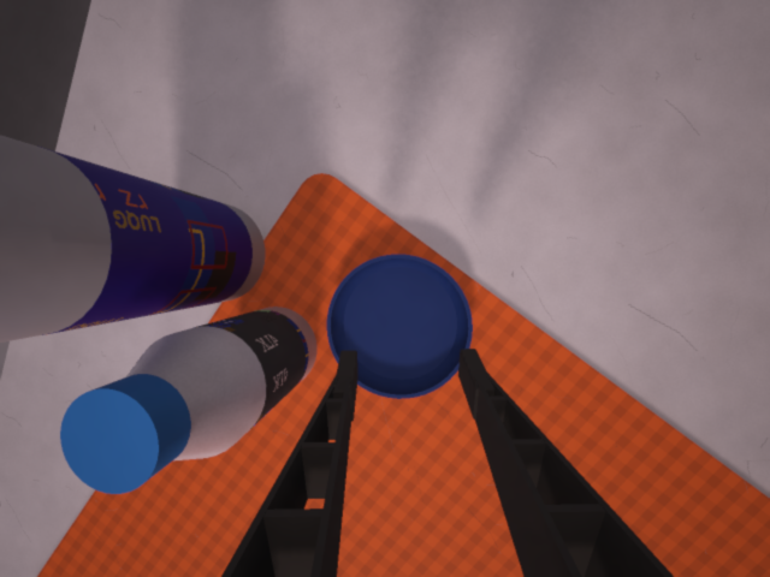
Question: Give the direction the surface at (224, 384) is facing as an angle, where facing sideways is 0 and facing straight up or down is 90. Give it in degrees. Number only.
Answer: 27

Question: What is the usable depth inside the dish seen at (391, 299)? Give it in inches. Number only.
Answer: 0.4

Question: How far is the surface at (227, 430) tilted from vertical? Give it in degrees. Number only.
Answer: 27

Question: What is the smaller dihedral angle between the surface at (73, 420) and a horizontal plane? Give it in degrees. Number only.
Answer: 0

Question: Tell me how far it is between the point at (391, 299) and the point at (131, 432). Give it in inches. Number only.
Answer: 4.9

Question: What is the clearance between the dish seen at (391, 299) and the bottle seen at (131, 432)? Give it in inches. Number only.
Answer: 0.5

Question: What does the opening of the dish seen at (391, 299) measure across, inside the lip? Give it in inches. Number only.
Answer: 2.8

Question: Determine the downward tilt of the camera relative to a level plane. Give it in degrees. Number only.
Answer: 82

